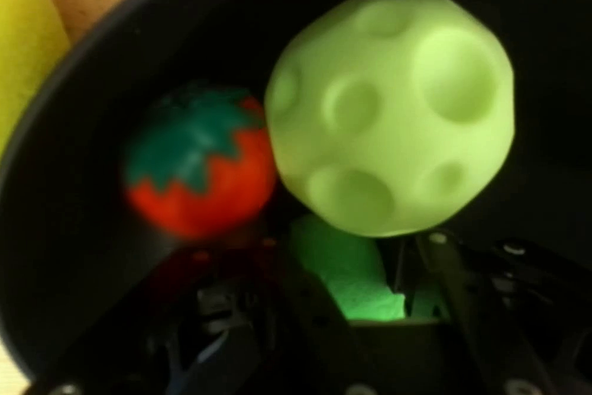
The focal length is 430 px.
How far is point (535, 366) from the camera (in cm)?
7.5
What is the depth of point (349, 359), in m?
0.075
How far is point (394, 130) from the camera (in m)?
0.096
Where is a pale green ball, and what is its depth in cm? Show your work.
Location: (391, 113)
Edge pixels: (266, 118), (515, 112)
Size in pixels = sqrt((515 - 266)**2 + (118 - 112)**2) = 249 px
True size ~ 6.0 cm
Distance from the camera = focal length * true size / size in pixels = 430 * 6.0 / 249 = 10.4 cm
